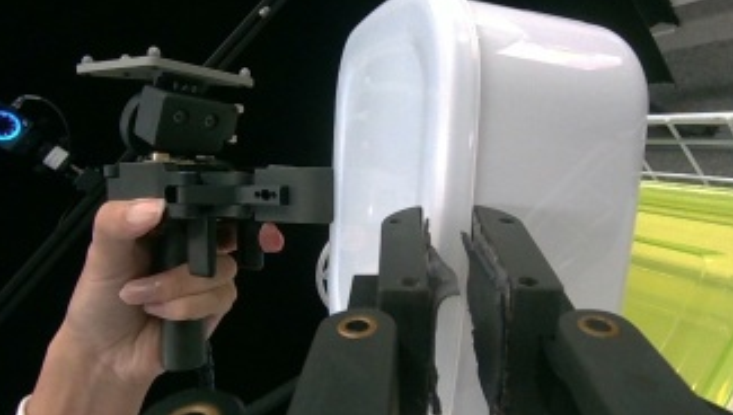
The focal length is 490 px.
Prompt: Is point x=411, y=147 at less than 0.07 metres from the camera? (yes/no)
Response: No

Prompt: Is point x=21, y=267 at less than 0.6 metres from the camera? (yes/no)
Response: No

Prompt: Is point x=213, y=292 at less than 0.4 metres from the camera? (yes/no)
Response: Yes

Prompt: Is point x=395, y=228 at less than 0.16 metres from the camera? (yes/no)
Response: Yes

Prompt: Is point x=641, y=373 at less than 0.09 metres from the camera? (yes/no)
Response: Yes

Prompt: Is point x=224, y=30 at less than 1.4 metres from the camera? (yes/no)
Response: Yes

